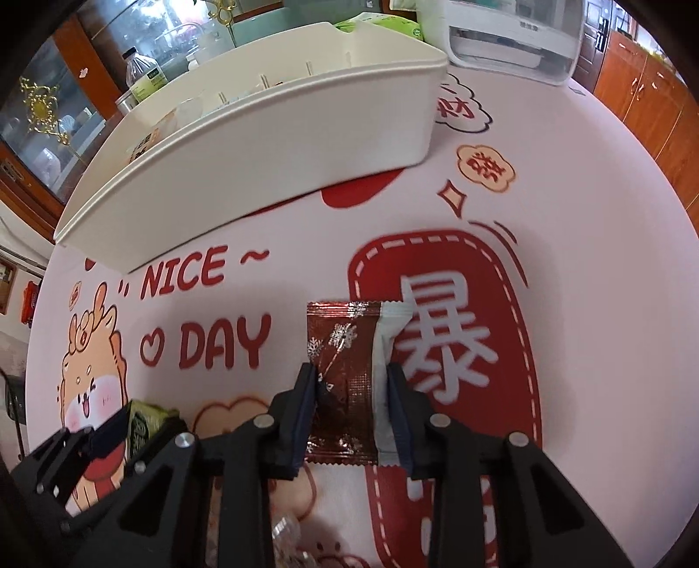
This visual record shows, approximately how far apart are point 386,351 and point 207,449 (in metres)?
0.08

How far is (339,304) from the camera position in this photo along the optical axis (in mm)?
124

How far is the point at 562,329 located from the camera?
11.9cm

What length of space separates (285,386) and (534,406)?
0.13 meters

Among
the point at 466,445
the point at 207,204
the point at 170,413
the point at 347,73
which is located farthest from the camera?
the point at 207,204

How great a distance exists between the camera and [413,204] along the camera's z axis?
162 mm

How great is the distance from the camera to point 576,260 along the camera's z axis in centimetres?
13.2

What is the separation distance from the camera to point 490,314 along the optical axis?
0.13 metres

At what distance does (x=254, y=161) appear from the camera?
13.4cm

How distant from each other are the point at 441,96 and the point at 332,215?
20.4 cm

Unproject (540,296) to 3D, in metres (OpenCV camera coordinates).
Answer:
(0.112, -0.003, 0.129)

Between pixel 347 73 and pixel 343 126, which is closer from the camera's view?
pixel 347 73

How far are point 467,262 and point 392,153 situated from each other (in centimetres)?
8.6

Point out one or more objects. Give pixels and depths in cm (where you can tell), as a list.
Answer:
- white appliance (511, 36)
- green packet (142, 425): 11.3 cm
- dark red snowflake snack packet (345, 376): 11.1 cm

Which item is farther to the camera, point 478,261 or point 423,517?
point 478,261

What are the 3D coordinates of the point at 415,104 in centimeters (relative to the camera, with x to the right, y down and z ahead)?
(3.7, -11.2, 11.9)

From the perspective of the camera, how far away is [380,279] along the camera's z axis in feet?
0.48

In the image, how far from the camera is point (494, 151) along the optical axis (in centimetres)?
17.4
